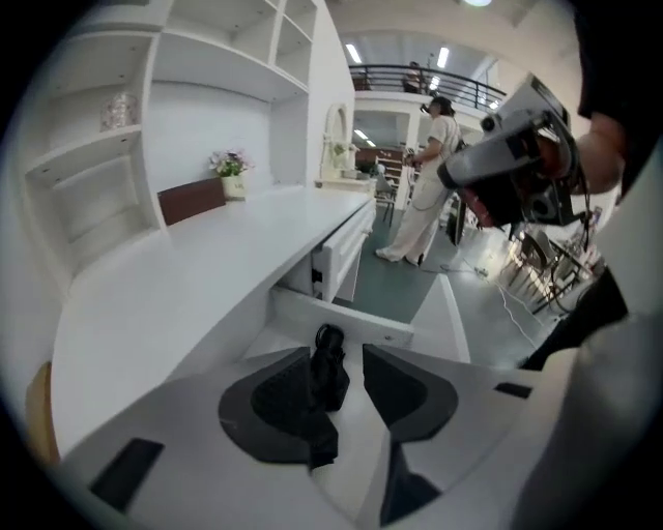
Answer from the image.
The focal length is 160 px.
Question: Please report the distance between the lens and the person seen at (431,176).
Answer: 39.4 inches.

